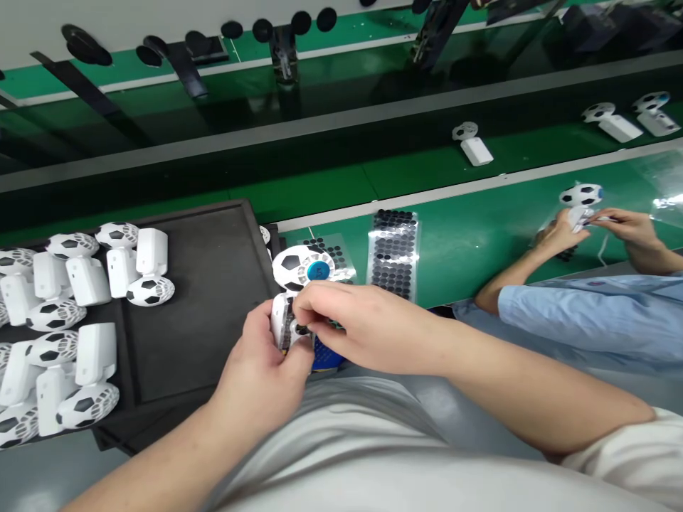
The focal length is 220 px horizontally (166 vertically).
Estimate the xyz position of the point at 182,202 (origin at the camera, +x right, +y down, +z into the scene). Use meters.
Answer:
(-0.463, -0.209, 0.578)

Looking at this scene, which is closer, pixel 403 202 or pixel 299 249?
pixel 299 249

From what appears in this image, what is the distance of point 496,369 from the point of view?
174mm

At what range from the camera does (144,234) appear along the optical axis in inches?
13.29

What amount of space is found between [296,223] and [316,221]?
5.4 centimetres

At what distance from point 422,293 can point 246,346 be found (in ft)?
1.61

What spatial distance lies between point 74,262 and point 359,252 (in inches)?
22.42

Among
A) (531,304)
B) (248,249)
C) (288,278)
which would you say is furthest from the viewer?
(531,304)

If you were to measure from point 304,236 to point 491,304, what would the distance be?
0.49m

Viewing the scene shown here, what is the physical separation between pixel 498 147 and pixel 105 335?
3.719ft

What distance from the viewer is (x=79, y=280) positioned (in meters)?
0.31

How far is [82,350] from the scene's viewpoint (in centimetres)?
28.1

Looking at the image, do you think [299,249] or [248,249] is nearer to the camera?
[299,249]

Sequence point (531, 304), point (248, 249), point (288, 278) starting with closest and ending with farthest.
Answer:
point (288, 278) → point (248, 249) → point (531, 304)

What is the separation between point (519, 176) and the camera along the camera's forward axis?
737 mm

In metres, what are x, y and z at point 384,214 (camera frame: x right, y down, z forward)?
(0.112, -0.152, 0.633)

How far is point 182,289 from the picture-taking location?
0.36 m

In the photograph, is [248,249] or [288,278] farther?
[248,249]

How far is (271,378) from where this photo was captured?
169mm

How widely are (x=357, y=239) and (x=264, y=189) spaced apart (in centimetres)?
32.2

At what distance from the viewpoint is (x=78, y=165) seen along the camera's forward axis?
0.61 metres

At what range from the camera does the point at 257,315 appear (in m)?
0.21

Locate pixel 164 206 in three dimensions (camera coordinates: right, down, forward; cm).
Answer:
(-52.1, -19.4, 57.5)
